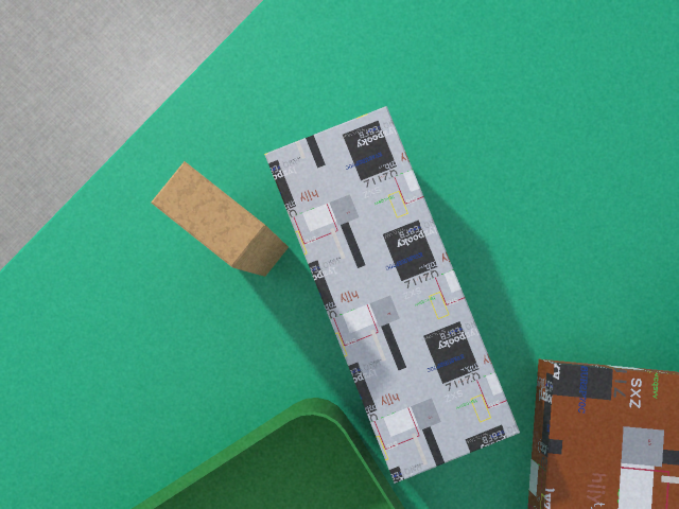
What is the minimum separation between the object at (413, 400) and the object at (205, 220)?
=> About 0.9 cm.
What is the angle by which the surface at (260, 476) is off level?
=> About 0°.
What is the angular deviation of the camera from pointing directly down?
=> About 4°.
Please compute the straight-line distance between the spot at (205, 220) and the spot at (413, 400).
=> About 14.1 cm.
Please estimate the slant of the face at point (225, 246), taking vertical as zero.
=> About 90°.
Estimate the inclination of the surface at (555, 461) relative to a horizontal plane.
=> About 0°.
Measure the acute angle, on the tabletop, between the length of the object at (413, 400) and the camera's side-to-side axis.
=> About 68°.
